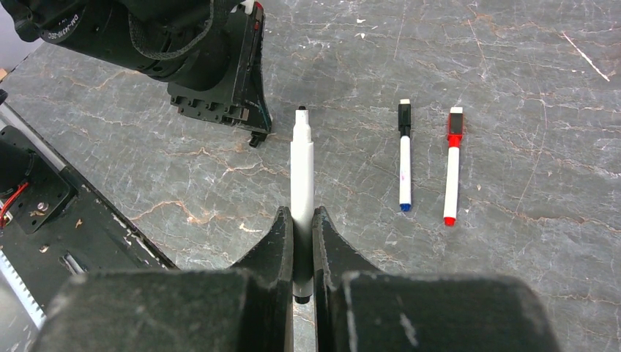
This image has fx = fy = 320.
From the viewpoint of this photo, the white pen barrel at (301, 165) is 121 millimeters away.
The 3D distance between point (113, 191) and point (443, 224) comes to 360 millimeters.
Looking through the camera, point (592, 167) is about 258 millimeters away.
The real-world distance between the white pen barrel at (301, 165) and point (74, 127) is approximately 454 millimeters.
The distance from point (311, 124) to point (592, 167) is 250 millimeters.
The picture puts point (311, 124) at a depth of 341 millimeters.
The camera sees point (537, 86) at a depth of 297 millimeters.
